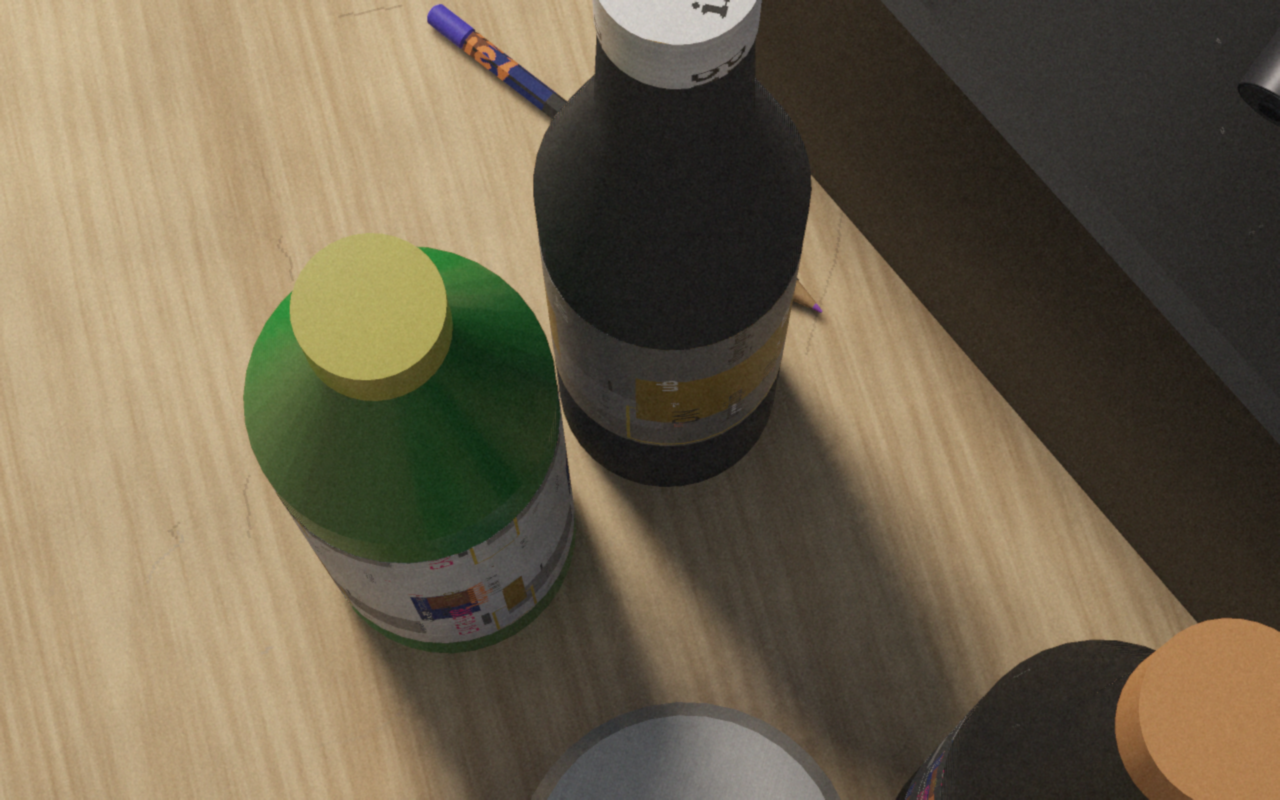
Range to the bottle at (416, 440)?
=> 42.2 cm.
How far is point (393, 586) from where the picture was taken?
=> 48.1 cm.
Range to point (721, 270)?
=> 43.1 cm.
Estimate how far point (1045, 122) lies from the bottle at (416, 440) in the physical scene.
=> 25.6 cm.
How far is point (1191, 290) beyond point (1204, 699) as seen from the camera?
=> 26.3 cm.
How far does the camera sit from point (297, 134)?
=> 60.4 cm.
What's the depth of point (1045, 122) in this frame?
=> 60.1 cm.
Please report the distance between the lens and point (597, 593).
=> 56.2 cm.
